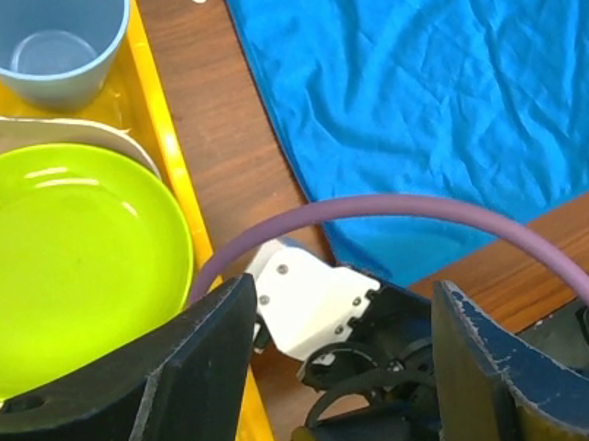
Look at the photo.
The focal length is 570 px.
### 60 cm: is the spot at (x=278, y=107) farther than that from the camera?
No.

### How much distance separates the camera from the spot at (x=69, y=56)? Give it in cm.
41.9 cm.

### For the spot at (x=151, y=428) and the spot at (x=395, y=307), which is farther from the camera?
The spot at (x=395, y=307).

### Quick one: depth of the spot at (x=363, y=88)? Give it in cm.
49.0 cm.

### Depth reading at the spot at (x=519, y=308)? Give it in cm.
52.3 cm.

